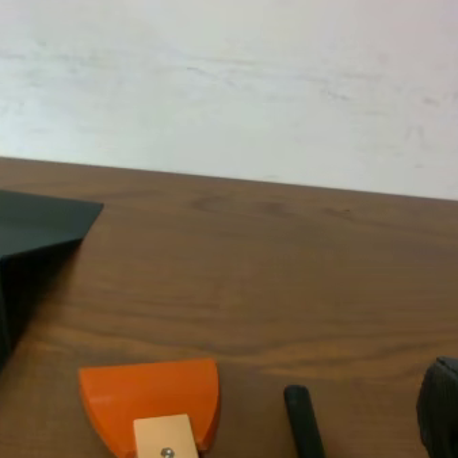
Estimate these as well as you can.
Input: At what distance from the camera does the orange blade appear?
1. 11.2 in 2. 6.0 in
Output: 1
Input: Which direction and how far sideways to align the fingertips with the orange blade?
1. right: 1.0 in 2. left: 1.0 in
Output: 2
